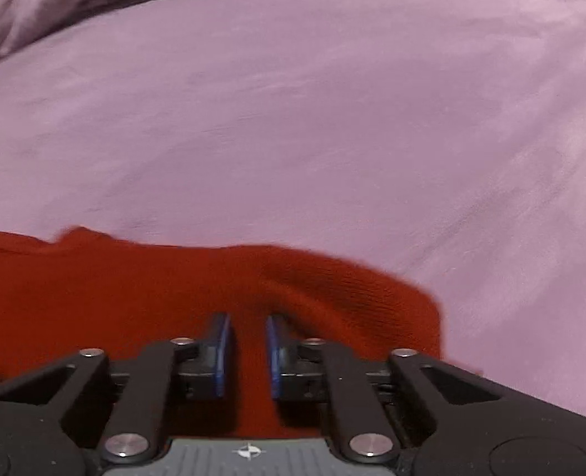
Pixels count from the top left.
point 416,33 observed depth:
338 millimetres
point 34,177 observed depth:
309 millimetres
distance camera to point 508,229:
199 millimetres
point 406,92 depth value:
283 millimetres
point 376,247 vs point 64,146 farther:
point 64,146
